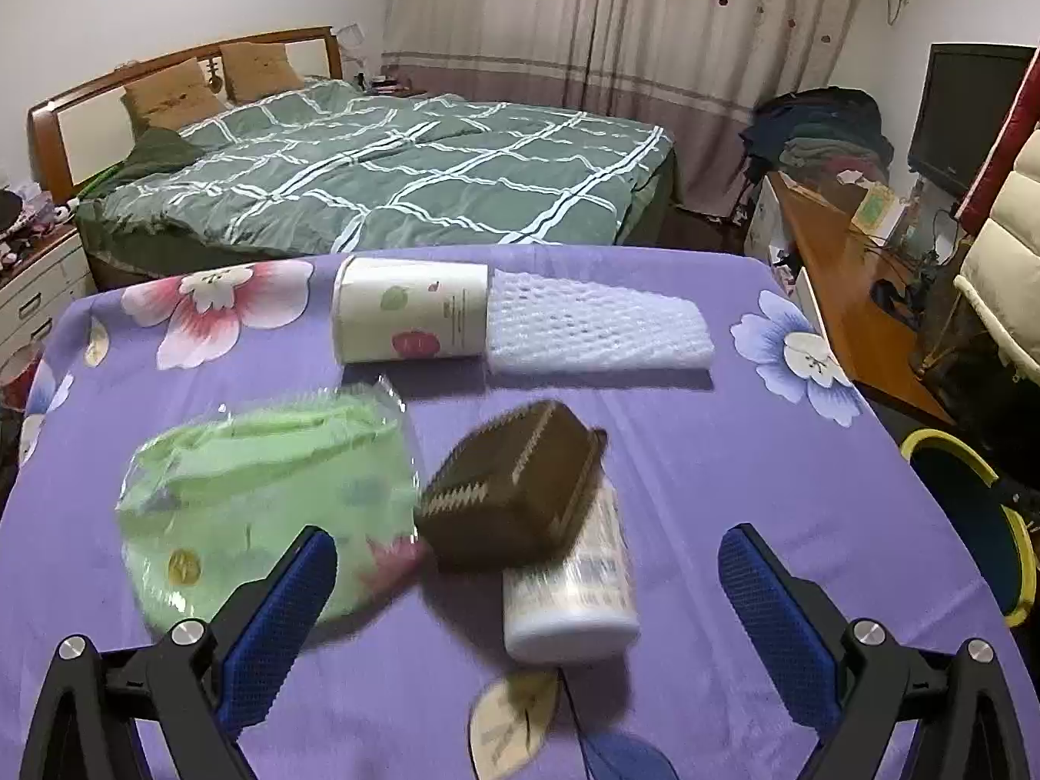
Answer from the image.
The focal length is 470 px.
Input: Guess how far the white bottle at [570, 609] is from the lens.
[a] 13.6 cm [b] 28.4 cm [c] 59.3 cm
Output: a
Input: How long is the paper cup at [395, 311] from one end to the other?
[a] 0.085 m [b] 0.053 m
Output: a
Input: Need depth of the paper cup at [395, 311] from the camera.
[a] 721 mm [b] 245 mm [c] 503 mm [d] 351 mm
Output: b
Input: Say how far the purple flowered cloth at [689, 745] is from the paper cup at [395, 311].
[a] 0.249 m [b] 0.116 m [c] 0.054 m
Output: a
